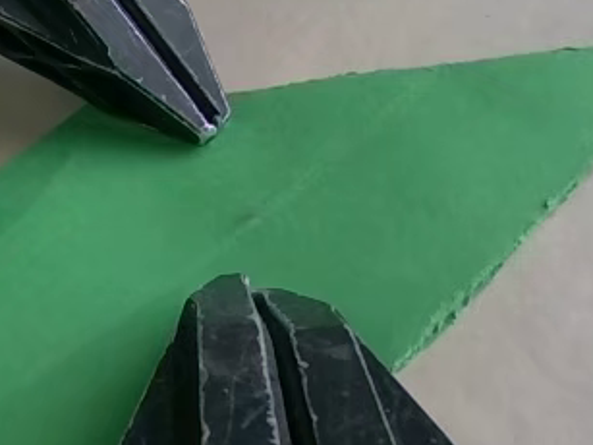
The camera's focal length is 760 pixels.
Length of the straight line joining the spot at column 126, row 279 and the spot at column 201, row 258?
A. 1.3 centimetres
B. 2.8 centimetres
A. 1.3 centimetres

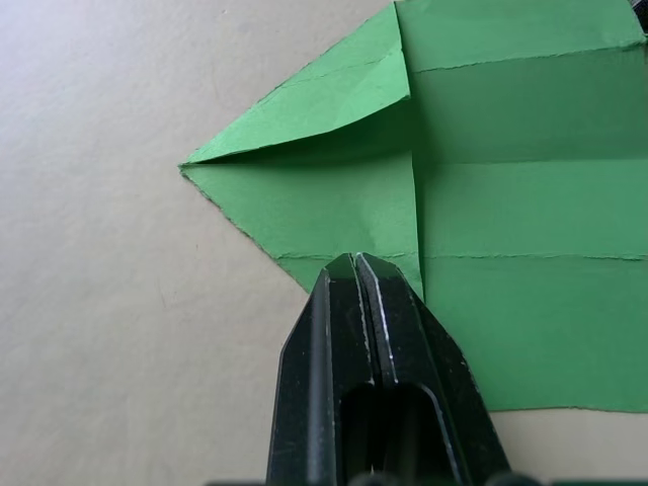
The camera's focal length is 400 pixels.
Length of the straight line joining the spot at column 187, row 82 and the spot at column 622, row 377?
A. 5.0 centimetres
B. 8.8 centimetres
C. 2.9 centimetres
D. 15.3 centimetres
D. 15.3 centimetres

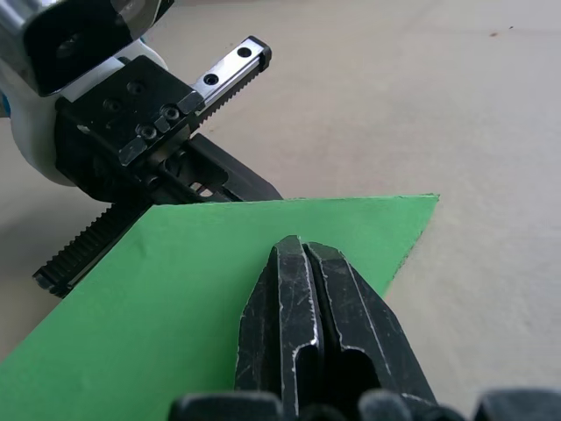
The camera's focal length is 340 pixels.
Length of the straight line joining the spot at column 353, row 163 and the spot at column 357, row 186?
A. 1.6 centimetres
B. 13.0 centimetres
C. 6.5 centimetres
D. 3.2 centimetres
A. 1.6 centimetres

